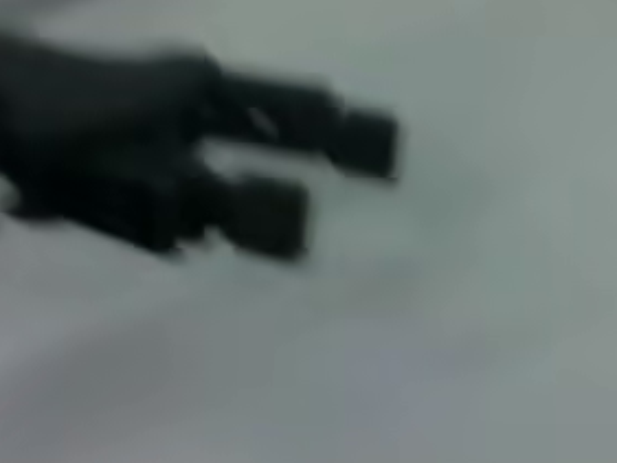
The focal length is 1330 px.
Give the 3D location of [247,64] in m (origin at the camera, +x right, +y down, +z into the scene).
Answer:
(-0.026, -0.072, 0.567)

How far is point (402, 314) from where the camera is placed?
17.65 inches

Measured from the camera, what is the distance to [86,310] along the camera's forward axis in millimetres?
505

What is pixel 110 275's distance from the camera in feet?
1.682

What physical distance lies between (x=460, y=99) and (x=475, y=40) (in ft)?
0.108

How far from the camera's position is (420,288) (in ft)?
1.485

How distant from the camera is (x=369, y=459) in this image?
1.365ft

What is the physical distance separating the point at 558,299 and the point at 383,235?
74 millimetres

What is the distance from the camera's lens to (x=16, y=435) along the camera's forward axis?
477 mm

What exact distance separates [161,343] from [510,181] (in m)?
0.137

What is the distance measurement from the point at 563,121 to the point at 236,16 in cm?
17.9

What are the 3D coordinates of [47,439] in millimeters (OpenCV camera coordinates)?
(-90, 72, 470)

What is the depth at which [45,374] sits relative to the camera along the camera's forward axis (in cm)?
49.1

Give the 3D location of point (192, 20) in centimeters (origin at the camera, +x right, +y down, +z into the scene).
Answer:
(-5.3, -9.6, 60.4)

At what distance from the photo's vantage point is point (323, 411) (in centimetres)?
43.5

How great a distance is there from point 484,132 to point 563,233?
6.1 centimetres

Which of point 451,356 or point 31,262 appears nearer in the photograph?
point 451,356

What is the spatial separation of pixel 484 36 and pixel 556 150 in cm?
7.5

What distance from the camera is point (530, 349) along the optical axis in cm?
42.1

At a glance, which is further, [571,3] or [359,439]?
[571,3]
